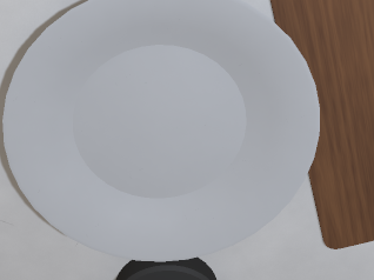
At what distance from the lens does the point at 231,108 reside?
427 millimetres

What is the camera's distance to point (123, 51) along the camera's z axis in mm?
398

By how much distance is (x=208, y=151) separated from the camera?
44.3 cm

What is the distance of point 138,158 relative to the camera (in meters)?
0.441

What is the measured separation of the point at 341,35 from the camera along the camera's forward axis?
0.411 meters

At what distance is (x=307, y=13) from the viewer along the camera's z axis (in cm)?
40.2

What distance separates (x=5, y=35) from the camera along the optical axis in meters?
0.392
